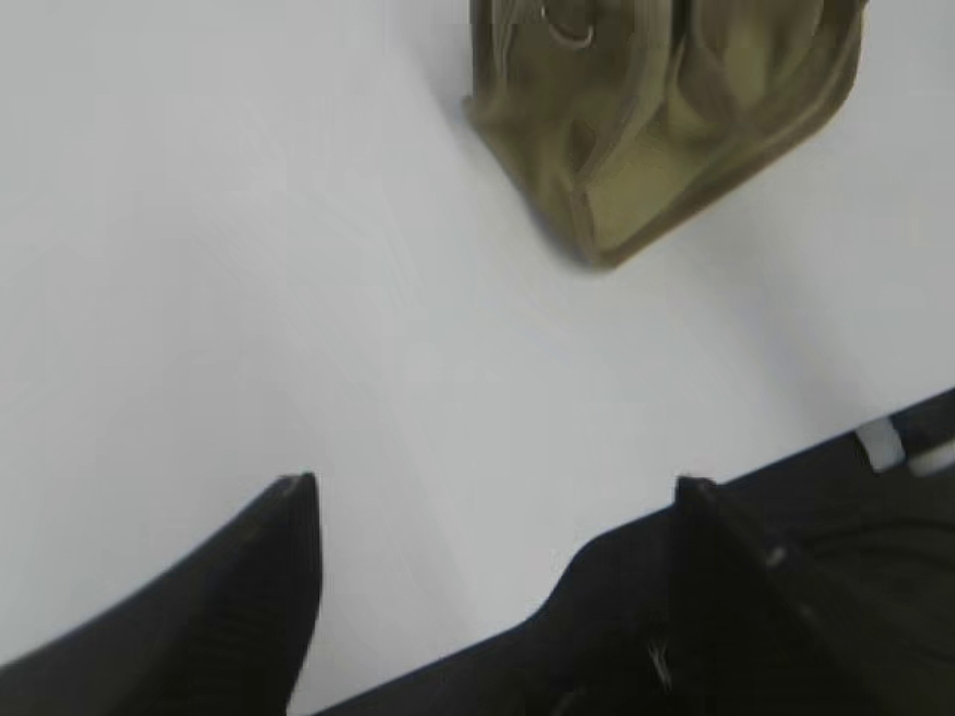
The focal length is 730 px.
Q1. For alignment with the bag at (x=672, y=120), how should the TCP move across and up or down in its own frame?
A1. 11.1 cm right, 3.4 cm up.

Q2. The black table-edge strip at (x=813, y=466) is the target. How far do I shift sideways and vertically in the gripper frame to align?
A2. 19.1 cm right, 15.4 cm down.

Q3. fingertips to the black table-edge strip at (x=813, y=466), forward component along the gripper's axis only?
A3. 27.4 cm.

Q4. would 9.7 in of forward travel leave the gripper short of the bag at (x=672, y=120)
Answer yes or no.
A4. Yes.

